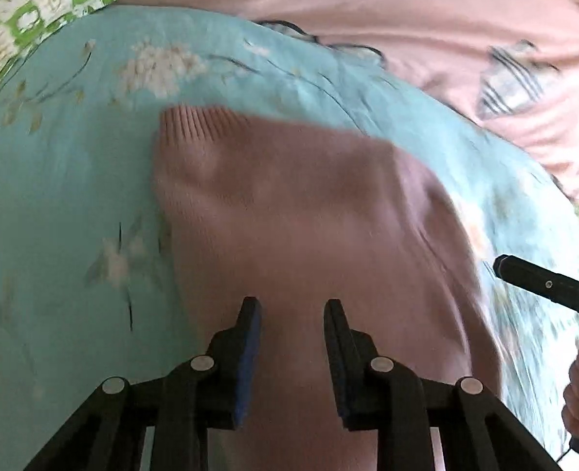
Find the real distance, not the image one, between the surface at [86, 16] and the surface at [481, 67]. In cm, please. about 52.1 cm
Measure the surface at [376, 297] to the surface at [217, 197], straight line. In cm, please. about 9.8 cm
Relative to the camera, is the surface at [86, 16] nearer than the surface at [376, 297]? nope
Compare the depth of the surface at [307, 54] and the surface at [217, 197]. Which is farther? the surface at [307, 54]
